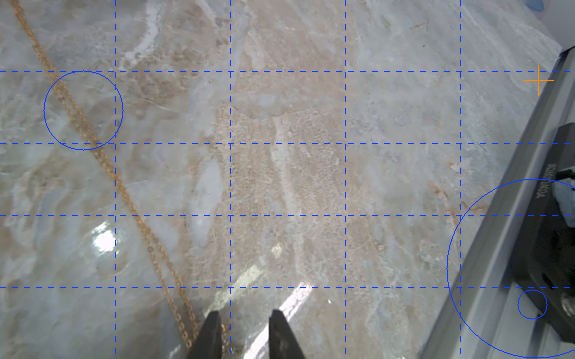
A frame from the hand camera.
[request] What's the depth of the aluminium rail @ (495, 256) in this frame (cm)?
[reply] 20.1 cm
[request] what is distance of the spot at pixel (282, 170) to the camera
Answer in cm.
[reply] 14.4 cm
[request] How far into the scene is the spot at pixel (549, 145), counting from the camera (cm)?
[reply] 28.3 cm
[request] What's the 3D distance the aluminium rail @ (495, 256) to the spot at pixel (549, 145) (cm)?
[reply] 15.0 cm
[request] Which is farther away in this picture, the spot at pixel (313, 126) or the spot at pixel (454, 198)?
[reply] The spot at pixel (454, 198)
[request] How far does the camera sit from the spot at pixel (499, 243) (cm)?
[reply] 20.7 cm
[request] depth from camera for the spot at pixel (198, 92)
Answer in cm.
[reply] 13.4 cm
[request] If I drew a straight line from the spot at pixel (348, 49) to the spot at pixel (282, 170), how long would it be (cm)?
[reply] 11.1 cm
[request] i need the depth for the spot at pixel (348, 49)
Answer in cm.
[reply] 20.1 cm
